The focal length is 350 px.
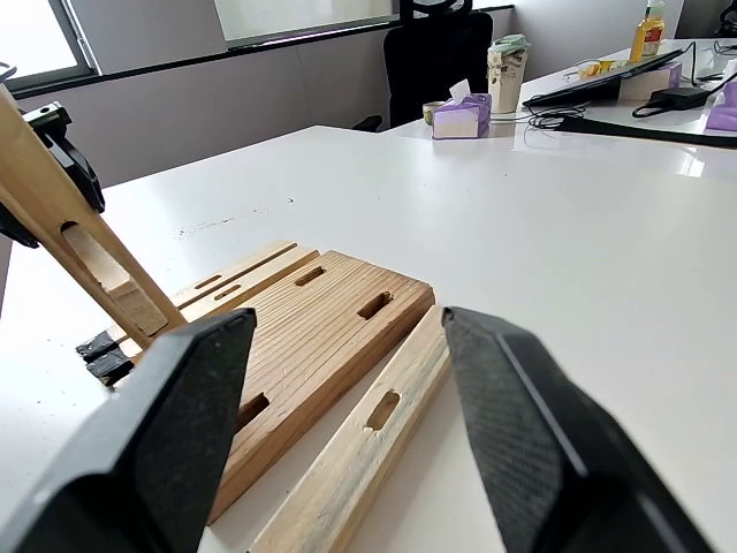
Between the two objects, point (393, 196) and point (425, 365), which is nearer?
point (425, 365)

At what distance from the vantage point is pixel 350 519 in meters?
0.155

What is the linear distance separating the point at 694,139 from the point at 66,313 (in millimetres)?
831

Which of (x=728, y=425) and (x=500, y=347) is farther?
(x=728, y=425)

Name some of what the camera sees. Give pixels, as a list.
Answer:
- black swivel chair (442, 59)

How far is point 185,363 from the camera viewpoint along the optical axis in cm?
6.7

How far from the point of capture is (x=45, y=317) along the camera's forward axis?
374 millimetres

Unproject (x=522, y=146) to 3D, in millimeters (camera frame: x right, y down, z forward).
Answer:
(267, -251, 587)

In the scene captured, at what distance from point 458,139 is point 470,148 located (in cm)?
6.0

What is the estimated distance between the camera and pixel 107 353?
28.1 centimetres

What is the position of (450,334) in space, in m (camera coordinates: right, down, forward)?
(0.024, 0.010, 0.096)

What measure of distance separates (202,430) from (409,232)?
0.370 meters

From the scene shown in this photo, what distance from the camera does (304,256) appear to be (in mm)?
347

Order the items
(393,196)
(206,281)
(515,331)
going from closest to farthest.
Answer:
(515,331) → (206,281) → (393,196)

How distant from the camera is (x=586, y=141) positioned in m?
0.554

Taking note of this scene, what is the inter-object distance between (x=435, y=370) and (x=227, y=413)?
0.149 meters

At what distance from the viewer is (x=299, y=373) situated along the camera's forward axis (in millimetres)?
220

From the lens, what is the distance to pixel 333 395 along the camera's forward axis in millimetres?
218
